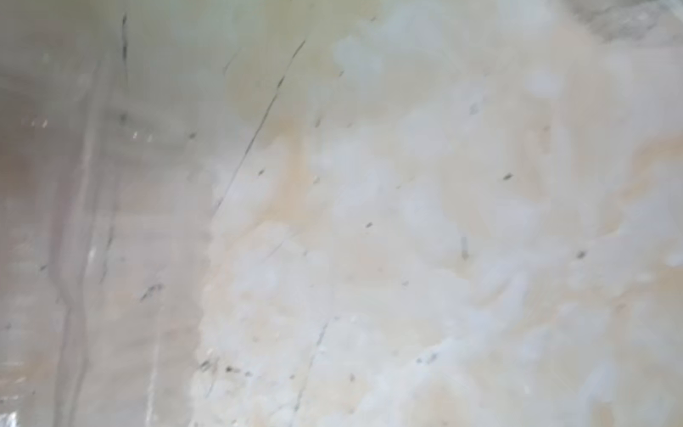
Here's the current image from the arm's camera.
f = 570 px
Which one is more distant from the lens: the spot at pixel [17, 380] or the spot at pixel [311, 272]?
spot at pixel [311, 272]

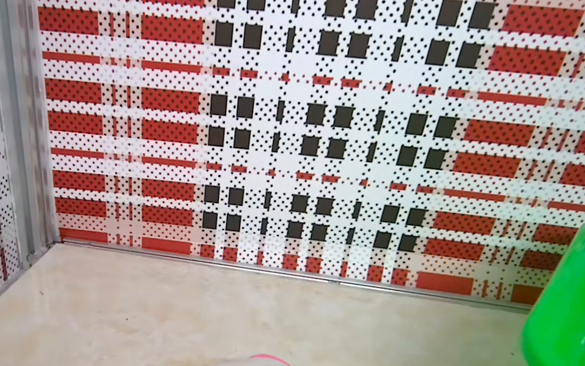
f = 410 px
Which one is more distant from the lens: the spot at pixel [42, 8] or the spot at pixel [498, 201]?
spot at pixel [498, 201]

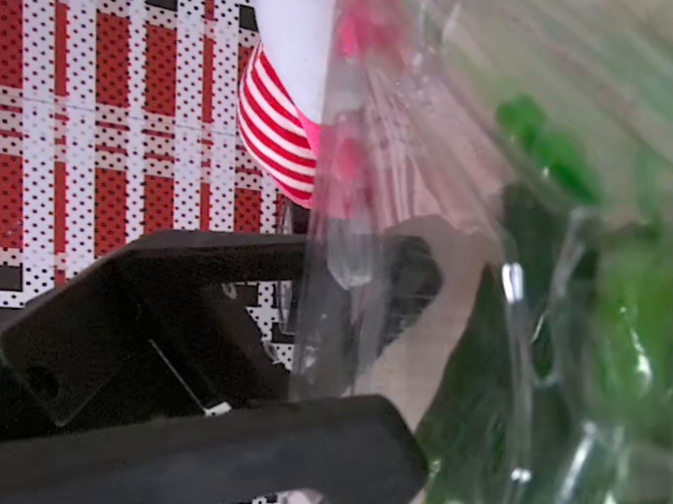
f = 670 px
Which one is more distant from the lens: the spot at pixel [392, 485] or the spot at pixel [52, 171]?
spot at pixel [52, 171]

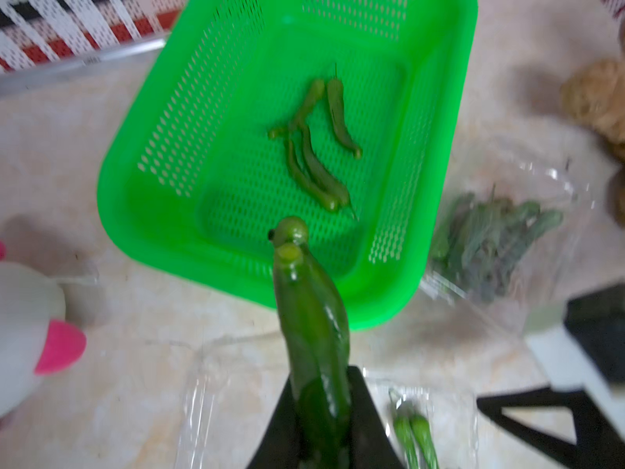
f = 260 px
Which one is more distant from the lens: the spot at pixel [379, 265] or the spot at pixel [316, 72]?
spot at pixel [316, 72]

